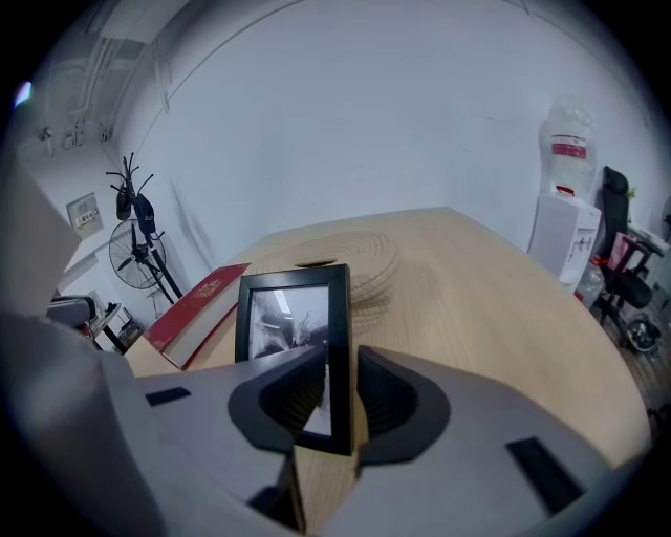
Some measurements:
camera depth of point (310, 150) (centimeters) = 65.3
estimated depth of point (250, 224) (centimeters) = 93.9
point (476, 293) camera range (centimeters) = 19.3
